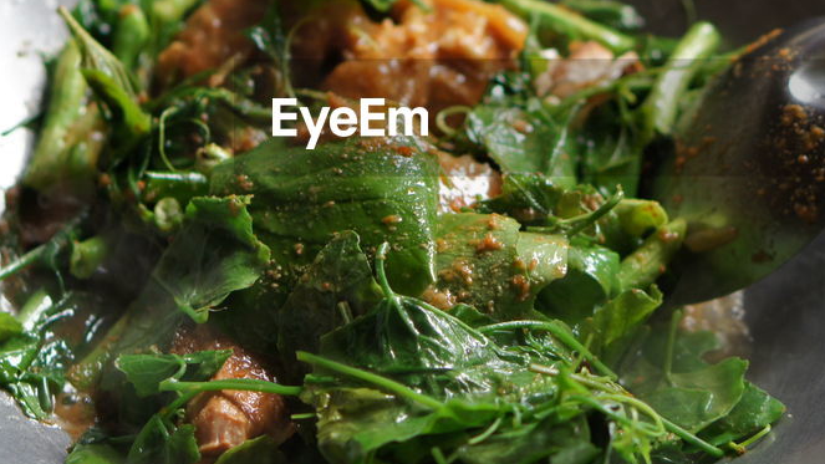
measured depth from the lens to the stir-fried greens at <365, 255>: 37 centimeters
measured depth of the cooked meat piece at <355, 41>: 44 centimeters
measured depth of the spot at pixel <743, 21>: 47 centimeters
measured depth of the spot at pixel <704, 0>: 48 centimeters
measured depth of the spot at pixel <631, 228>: 40 centimeters
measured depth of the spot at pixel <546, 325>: 36 centimeters
